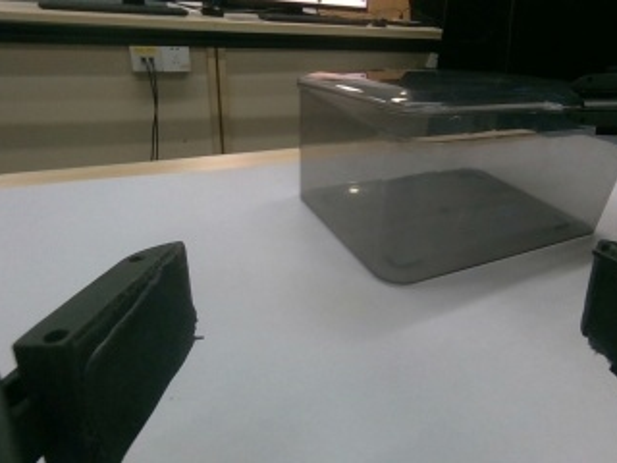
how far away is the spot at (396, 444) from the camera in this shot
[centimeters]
17.6 centimeters
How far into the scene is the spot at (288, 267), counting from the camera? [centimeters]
28.7 centimeters
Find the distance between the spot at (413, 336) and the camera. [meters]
0.232 meters
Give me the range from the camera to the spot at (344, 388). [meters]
0.201 meters
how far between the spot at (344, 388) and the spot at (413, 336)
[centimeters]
5.5 centimeters
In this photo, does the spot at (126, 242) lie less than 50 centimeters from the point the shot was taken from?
yep
